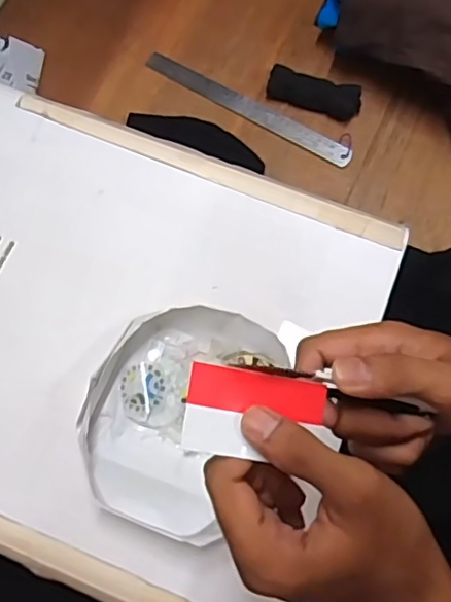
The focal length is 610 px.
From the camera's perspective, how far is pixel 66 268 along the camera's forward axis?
596mm

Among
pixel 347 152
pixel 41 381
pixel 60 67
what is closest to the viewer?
pixel 41 381

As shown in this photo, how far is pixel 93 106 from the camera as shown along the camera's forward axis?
2.760 ft

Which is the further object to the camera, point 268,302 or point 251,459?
point 268,302

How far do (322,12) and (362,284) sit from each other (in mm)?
444

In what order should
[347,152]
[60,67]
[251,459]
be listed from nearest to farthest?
[251,459], [347,152], [60,67]

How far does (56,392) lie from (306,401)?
33.1 cm

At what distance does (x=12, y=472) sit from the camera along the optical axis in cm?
55.6

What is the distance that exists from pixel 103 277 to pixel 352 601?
0.38 meters

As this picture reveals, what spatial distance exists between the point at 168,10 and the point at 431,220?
487 millimetres

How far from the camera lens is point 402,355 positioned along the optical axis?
31.1 cm

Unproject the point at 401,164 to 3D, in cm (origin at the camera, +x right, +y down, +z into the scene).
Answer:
(23.6, -18.3, 78.5)

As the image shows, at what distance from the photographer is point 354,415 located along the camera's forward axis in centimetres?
32.8

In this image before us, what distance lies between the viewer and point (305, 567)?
28.5cm

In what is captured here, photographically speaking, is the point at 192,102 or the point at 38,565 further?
the point at 192,102

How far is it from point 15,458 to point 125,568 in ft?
0.44

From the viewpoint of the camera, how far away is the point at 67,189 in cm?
61.1

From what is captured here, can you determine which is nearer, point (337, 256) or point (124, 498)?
point (124, 498)

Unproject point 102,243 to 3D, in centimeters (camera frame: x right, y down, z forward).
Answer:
(-11.9, -5.7, 59.5)

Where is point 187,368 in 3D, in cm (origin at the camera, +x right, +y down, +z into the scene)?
(-3.3, 6.0, 55.6)

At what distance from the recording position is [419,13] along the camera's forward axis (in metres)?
0.70

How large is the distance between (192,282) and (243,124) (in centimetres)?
32.2

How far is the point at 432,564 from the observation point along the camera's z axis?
0.997 ft
